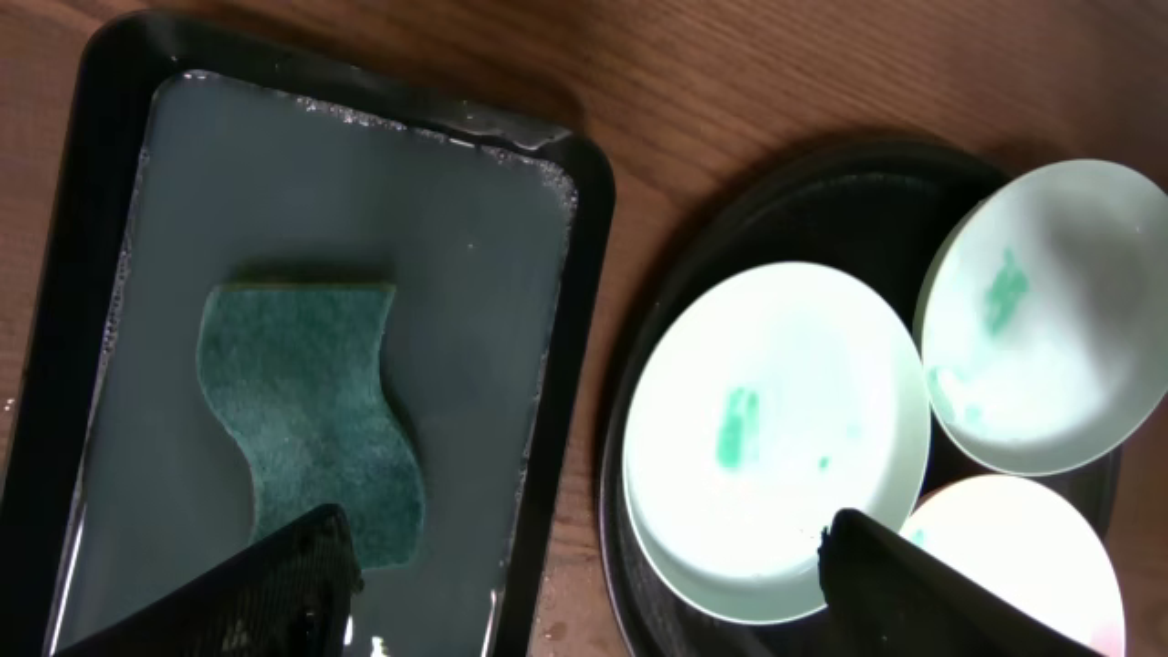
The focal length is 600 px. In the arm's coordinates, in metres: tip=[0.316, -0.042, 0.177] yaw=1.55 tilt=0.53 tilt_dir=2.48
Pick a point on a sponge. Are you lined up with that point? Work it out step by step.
Sponge: pixel (312, 429)
Where the gripper would land: (452, 390)
Error right in the picture ≈ -0.057 m
Error up in the picture ≈ -0.010 m
Picture right, in the arm's axes = (cos(yaw), sin(yaw)) = (cos(1.55), sin(1.55)) = (0.021, 1.000)
Picture up, in the arm's axes = (-sin(yaw), cos(yaw)) = (-1.000, 0.021)
Move = error right × picture right + error up × picture up = -0.057 × (0.021, 1.000) + (-0.010) × (-1.000, 0.021) = (0.009, -0.057) m
New position = tip + move = (0.316, -0.042) + (0.009, -0.057) = (0.325, -0.099) m
Distance to move = √(0.009² + (-0.057)²) = 0.058 m
Lined up (within 0.02 m)? 0.058 ≥ 0.02, so no
